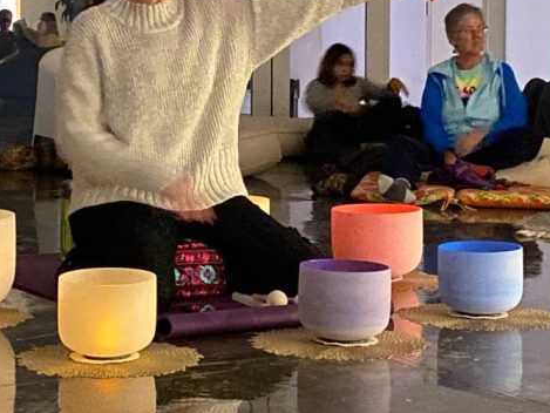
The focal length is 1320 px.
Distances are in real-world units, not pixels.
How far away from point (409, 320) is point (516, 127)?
101 inches

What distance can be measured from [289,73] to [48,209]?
12.6 feet

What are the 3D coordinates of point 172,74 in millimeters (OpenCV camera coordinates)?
(-220, -284, 2840)

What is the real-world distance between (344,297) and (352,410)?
401mm

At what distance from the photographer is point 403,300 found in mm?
3014

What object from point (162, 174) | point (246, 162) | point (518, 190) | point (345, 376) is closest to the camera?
point (345, 376)

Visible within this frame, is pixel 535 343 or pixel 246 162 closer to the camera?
pixel 535 343

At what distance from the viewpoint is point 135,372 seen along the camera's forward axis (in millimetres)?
2307

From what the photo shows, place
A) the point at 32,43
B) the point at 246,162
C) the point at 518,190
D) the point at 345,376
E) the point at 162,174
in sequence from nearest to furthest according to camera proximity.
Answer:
the point at 345,376, the point at 162,174, the point at 518,190, the point at 246,162, the point at 32,43

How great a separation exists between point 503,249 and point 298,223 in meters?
1.67

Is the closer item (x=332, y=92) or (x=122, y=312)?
(x=122, y=312)

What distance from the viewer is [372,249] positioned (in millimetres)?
3118

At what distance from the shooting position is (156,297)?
258cm

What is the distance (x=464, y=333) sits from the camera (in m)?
2.67

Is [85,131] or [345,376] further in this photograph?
[85,131]

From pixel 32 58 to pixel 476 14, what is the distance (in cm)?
333

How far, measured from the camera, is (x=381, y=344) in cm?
254

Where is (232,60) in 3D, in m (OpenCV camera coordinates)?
(-0.09, -0.32, 2.88)

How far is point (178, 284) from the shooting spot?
9.54ft

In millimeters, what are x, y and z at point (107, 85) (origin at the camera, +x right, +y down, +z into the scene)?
(-362, -262, 2842)

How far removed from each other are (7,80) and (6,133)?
306mm

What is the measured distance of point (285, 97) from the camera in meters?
8.45

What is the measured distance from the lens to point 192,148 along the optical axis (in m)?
2.88
